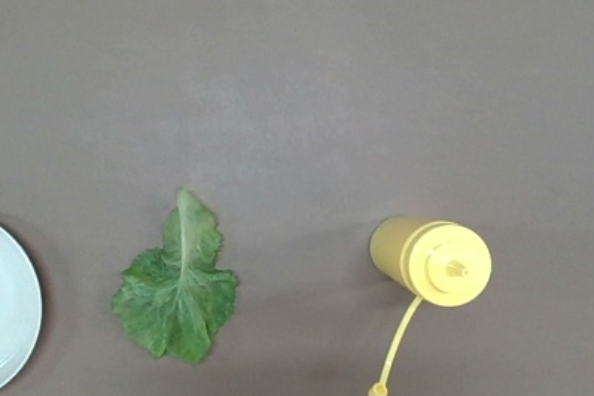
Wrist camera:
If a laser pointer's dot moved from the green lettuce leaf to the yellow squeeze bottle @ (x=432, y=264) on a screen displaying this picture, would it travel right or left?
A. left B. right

B.

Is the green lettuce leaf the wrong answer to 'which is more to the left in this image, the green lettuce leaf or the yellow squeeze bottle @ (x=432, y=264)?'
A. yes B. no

B.

